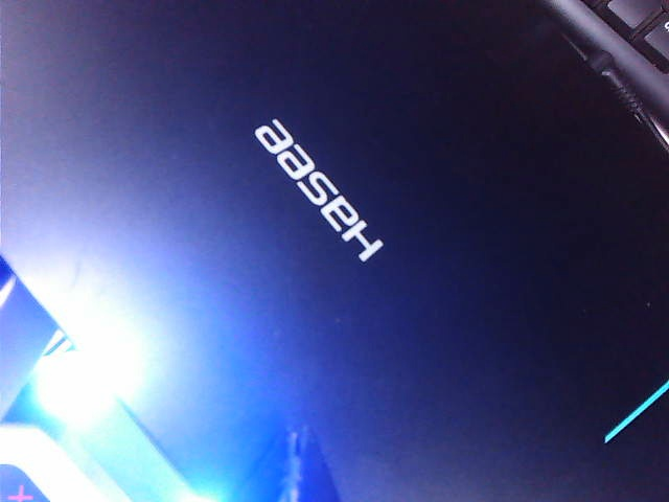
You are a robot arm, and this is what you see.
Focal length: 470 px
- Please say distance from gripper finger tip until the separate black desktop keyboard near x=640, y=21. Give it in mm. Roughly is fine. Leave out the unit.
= 249
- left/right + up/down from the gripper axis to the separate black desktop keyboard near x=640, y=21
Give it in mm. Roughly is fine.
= right: 149 / up: 56
